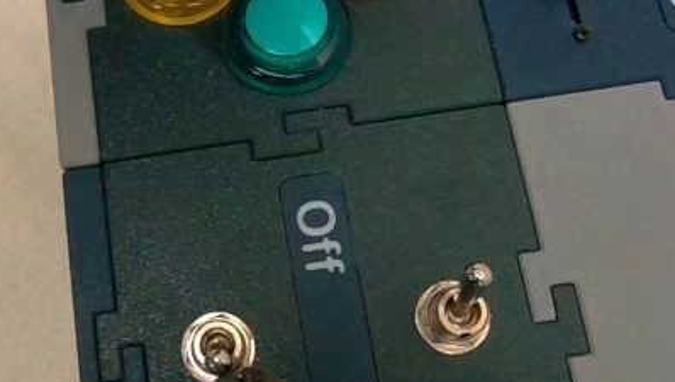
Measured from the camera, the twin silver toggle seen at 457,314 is 16.6 centimetres away.
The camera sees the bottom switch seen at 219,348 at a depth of 16.2 centimetres.
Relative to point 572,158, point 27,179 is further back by 7.4 centimetres.
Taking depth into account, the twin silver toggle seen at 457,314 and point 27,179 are 17.5 centimetres apart.
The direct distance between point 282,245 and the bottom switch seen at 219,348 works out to 2.9 centimetres.
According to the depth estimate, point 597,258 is 18.0 centimetres from the camera.
